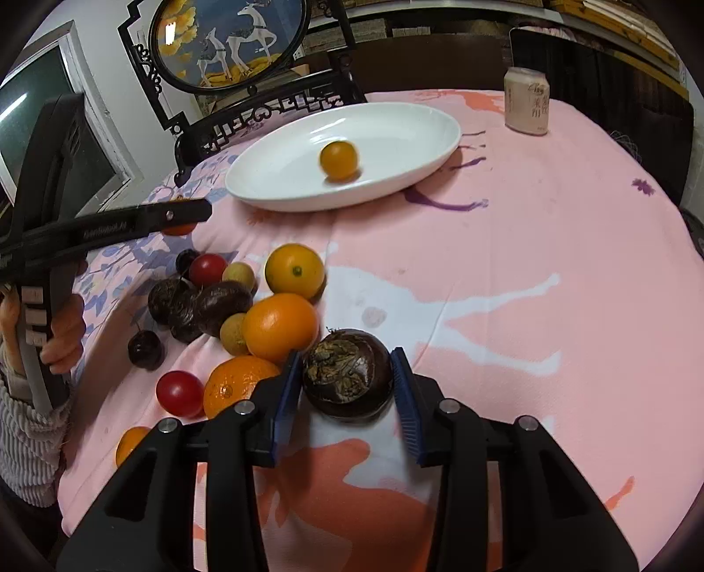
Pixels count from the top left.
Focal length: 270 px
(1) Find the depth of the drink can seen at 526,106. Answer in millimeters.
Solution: Around 228 mm
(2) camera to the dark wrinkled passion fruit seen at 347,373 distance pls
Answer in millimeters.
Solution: Around 106 mm
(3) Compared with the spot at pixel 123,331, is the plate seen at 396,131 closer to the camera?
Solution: No
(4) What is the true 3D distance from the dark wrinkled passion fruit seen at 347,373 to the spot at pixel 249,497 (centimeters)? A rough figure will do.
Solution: Around 7 cm
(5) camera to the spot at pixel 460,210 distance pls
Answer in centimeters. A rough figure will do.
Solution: Around 19 cm
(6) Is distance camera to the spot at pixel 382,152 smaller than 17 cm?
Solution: No
